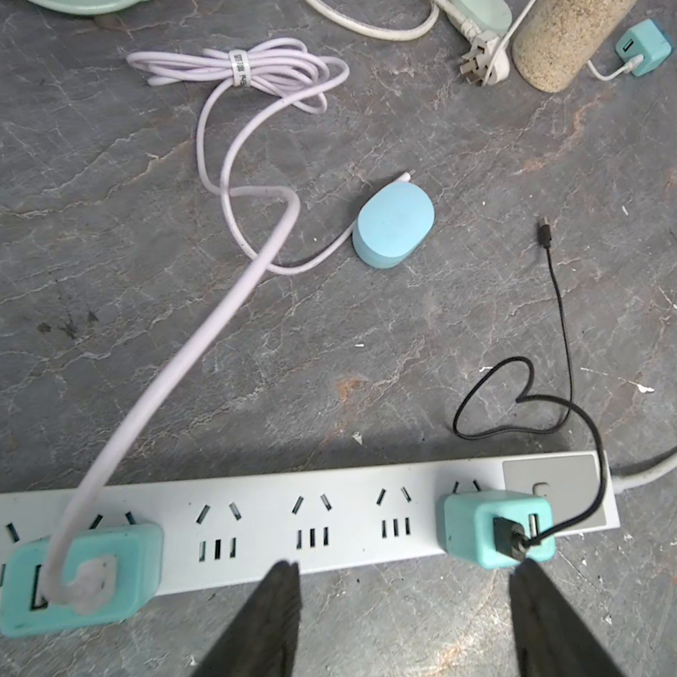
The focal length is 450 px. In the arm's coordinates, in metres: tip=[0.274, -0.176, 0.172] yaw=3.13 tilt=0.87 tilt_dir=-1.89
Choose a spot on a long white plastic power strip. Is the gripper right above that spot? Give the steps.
Long white plastic power strip: pixel (264, 505)
Where the gripper would land: (308, 527)
Offset right in the picture: about -0.021 m
Offset up in the picture: about 0.010 m
Picture right, in the arm's axes = (cos(yaw), sin(yaw)) = (cos(3.13), sin(3.13)) = (-1.000, 0.012)
Picture up, in the arm's axes = (-sin(yaw), cos(yaw)) = (-0.012, -1.000)
Move = offset right * picture right + offset up * picture up = -0.021 * (-1.000, 0.012) + 0.010 * (-0.012, -1.000) = (0.021, -0.010) m
New position = tip + move = (0.274, -0.176) + (0.021, -0.010) = (0.295, -0.186) m
Length of the move = sqrt(0.021^2 + (-0.010)^2) = 0.023 m
Lined up (within 0.02 m)? 0.023 >= 0.02, so no
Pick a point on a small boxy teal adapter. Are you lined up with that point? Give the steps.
Small boxy teal adapter: pixel (474, 527)
Where the gripper would land: (308, 527)
Offset right in the picture: about 0.066 m
Offset up in the picture: about 0.001 m
Picture right, in the arm's axes = (cos(yaw), sin(yaw)) = (cos(3.13), sin(3.13)) = (-1.000, 0.012)
Picture up, in the arm's axes = (-sin(yaw), cos(yaw)) = (-0.012, -1.000)
Move = offset right * picture right + offset up * picture up = 0.066 * (-1.000, 0.012) + 0.001 * (-0.012, -1.000) = (-0.066, 0.000) m
New position = tip + move = (0.274, -0.176) + (-0.066, 0.000) = (0.208, -0.176) m
Length of the move = sqrt((-0.066)^2 + 0.000^2) = 0.066 m
Lined up (within 0.02 m)? 0.066 >= 0.02, so no
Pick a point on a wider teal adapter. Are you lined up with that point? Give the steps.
Wider teal adapter: pixel (140, 565)
Where the gripper would land: (308, 527)
Offset right in the picture: about -0.064 m
Offset up in the picture: about -0.008 m
Picture right, in the arm's axes = (cos(yaw), sin(yaw)) = (cos(3.13), sin(3.13)) = (-1.000, 0.012)
Picture up, in the arm's axes = (-sin(yaw), cos(yaw)) = (-0.012, -1.000)
Move = offset right * picture right + offset up * picture up = -0.064 * (-1.000, 0.012) + (-0.008) * (-0.012, -1.000) = (0.064, 0.007) m
New position = tip + move = (0.274, -0.176) + (0.064, 0.007) = (0.338, -0.169) m
Length of the move = sqrt(0.064^2 + 0.007^2) = 0.064 m
Lined up (within 0.02 m)? 0.064 >= 0.02, so no
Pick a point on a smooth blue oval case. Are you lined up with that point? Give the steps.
Smooth blue oval case: pixel (394, 228)
Where the gripper would land: (308, 527)
Offset right in the picture: about 0.045 m
Offset up in the picture: about 0.164 m
Picture right, in the arm's axes = (cos(yaw), sin(yaw)) = (cos(3.13), sin(3.13)) = (-1.000, 0.012)
Picture up, in the arm's axes = (-sin(yaw), cos(yaw)) = (-0.012, -1.000)
Move = offset right * picture right + offset up * picture up = 0.045 * (-1.000, 0.012) + 0.164 * (-0.012, -1.000) = (-0.047, -0.163) m
New position = tip + move = (0.274, -0.176) + (-0.047, -0.163) = (0.227, -0.339) m
Length of the move = sqrt((-0.047)^2 + (-0.163)^2) = 0.170 m
Lined up (within 0.02 m)? 0.170 >= 0.02, so no
